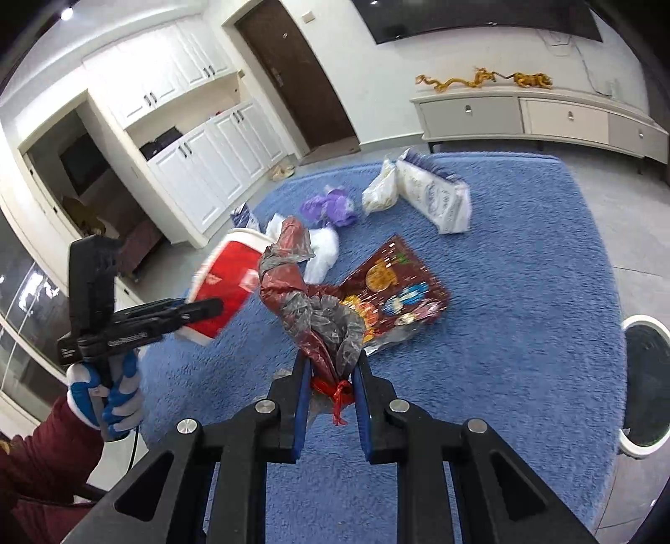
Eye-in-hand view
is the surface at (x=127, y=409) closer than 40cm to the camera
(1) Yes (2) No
1
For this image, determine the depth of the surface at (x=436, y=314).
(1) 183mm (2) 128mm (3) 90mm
1
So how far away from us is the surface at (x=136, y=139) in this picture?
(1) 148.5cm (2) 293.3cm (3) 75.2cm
1
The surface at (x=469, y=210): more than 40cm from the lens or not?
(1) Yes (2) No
2
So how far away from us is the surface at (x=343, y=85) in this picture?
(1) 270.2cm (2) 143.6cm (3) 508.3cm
2
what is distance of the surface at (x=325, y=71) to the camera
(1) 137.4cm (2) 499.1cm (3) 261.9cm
1
